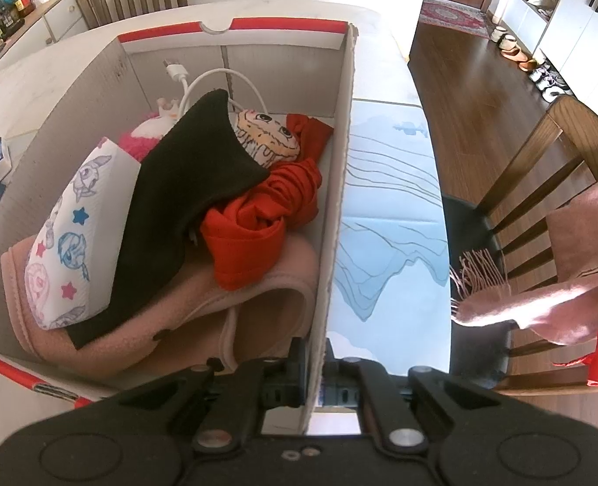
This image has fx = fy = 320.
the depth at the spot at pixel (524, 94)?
148.8 cm.

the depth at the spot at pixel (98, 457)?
4.1 cm.

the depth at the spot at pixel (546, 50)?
146.3 cm.

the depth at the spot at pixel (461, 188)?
113.0 cm.

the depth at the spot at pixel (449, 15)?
188.1 cm.

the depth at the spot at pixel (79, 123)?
20.6 cm.

